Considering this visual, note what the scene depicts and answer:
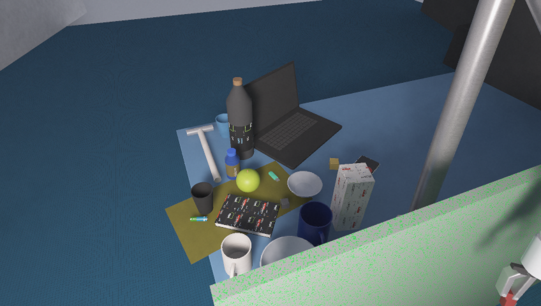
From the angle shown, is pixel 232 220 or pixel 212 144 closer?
pixel 232 220

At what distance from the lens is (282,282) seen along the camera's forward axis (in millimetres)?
353

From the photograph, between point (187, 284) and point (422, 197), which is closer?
point (422, 197)

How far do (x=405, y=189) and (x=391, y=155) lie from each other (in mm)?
179

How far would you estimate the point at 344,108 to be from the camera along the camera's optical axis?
140.5 centimetres

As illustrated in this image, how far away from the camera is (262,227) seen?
87.0cm

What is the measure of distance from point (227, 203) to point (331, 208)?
0.325 m

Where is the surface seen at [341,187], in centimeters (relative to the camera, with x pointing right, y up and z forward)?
(19.1, -9.2, 79.5)

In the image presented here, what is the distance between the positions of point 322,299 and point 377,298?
6.64 inches

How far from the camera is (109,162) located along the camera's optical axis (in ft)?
6.773

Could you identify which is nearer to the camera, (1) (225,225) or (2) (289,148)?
(1) (225,225)

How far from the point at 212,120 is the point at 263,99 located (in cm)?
134.7

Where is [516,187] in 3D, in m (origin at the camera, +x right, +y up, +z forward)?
(0.380, -0.054, 0.458)

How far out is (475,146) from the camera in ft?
3.909

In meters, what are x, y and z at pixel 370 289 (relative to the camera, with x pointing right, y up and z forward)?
(0.170, -0.232, 0.502)

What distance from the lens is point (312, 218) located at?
87.7 cm

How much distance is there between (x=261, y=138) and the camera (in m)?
1.201

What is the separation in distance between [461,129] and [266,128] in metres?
0.773

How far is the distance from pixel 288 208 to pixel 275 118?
47.2cm

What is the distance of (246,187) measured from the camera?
0.953 meters

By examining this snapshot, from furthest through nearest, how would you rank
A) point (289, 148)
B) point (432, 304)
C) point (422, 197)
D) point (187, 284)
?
point (187, 284)
point (289, 148)
point (432, 304)
point (422, 197)

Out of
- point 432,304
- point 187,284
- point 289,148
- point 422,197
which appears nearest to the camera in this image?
point 422,197

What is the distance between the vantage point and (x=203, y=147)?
1143 millimetres
